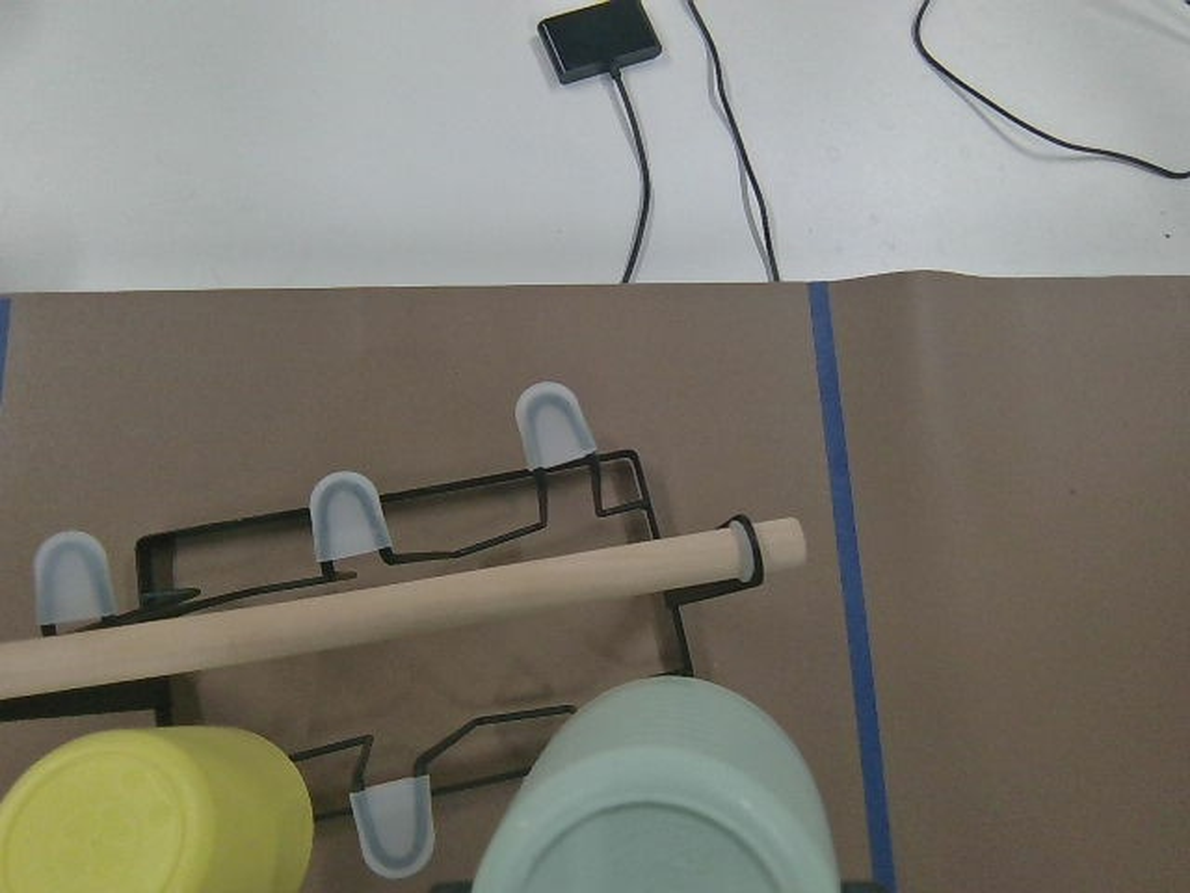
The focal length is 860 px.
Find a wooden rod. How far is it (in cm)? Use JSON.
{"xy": [374, 616], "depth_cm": 22.1}
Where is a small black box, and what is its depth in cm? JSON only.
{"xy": [599, 41], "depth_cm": 57.8}
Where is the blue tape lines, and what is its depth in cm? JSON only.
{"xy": [848, 560], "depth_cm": 41.7}
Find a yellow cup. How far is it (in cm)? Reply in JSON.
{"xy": [151, 819], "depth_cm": 22.3}
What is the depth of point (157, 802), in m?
0.224
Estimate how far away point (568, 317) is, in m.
0.433
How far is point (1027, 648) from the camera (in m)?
0.414
